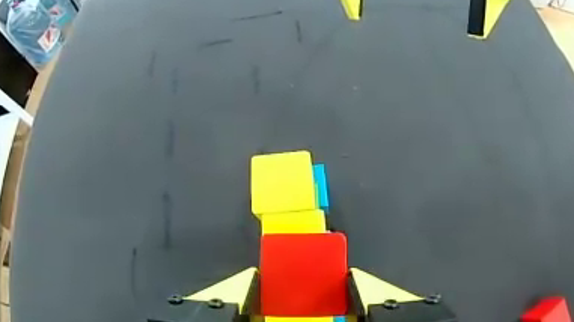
The width across the red cube works out to 3 cm.
From the viewpoint of this photo, the red cube is 10 cm away.
